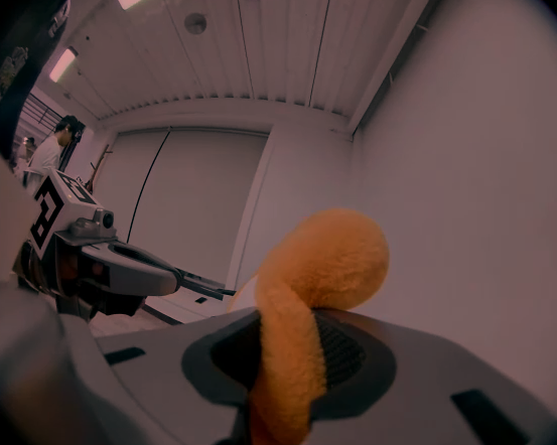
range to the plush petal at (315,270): 0.09 meters
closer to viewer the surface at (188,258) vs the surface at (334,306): The surface at (334,306)
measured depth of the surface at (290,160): 1.60 meters
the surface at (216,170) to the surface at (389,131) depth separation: 0.89 meters
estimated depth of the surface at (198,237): 1.65 meters
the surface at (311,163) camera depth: 1.57 meters
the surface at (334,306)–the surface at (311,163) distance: 1.67 meters
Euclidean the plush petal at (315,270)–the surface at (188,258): 1.89 meters
